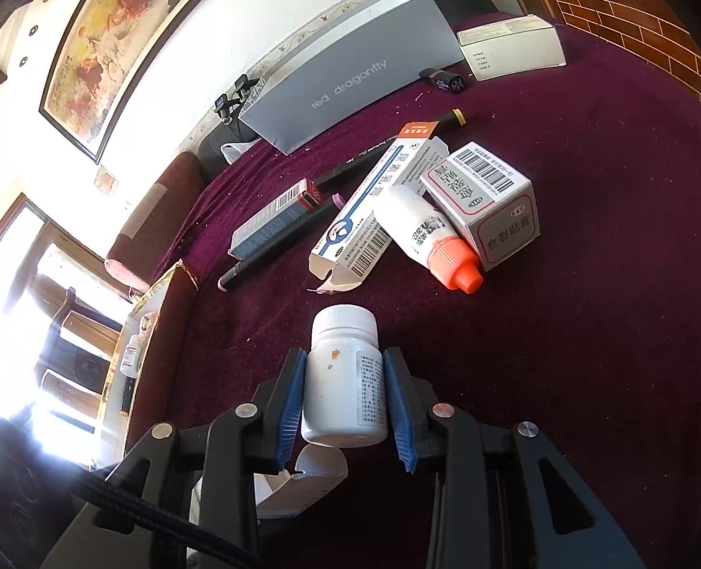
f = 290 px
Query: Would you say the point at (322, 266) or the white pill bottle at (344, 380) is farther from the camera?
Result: point at (322, 266)
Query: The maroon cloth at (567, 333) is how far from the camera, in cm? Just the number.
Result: 8.5
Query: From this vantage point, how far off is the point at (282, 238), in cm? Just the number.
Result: 22.4
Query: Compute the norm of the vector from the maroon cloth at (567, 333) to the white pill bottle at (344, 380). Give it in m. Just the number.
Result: 0.086
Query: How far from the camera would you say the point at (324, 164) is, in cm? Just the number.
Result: 28.4
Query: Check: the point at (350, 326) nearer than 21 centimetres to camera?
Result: Yes.
